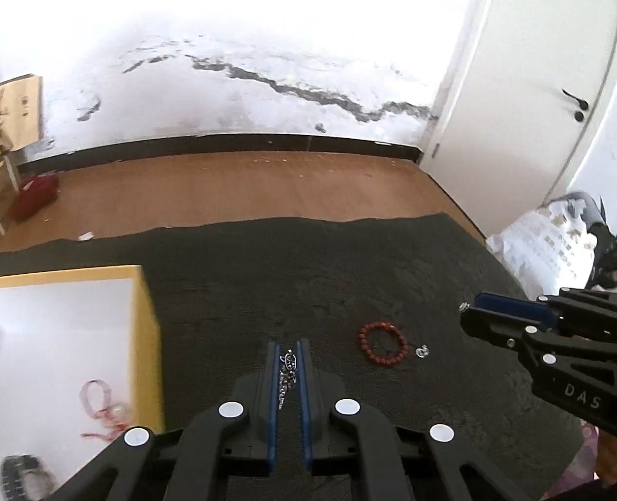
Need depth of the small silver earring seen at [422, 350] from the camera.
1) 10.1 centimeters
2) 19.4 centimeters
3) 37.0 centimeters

3

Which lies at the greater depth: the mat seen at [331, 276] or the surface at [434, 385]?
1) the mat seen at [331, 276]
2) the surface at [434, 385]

1

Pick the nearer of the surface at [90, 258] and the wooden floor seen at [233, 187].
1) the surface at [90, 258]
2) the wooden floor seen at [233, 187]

1

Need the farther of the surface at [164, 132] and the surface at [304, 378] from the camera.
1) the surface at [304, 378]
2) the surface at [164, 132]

2

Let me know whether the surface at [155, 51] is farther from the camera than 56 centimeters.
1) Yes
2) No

1

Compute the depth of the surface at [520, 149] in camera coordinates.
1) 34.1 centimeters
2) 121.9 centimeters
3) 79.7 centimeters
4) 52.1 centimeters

2

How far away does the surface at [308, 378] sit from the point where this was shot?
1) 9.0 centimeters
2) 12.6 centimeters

1

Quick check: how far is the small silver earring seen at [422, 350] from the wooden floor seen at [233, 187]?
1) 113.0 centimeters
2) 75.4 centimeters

1

